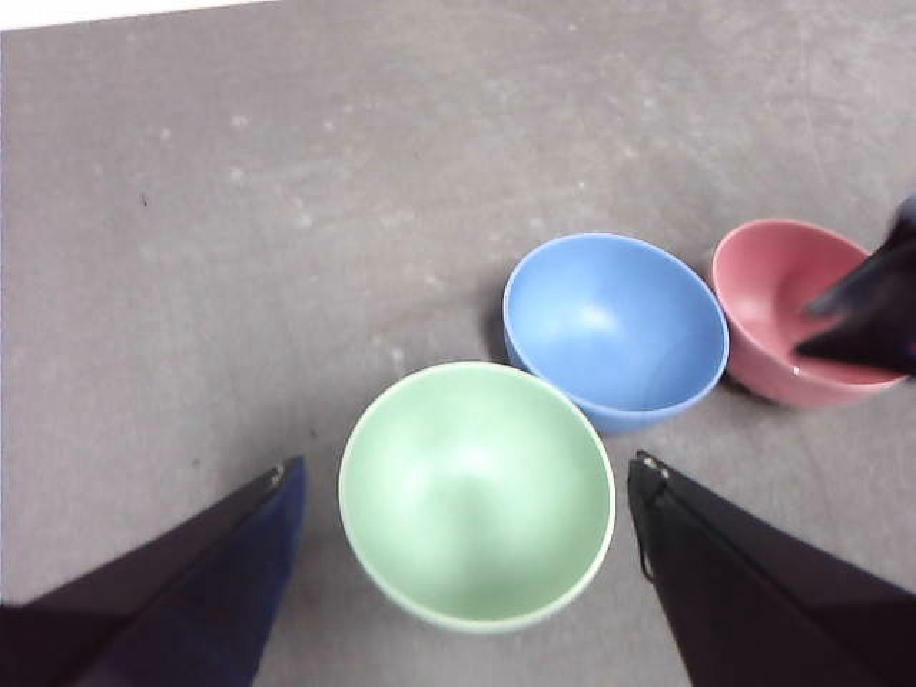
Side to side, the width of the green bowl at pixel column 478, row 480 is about 5.7 inches.
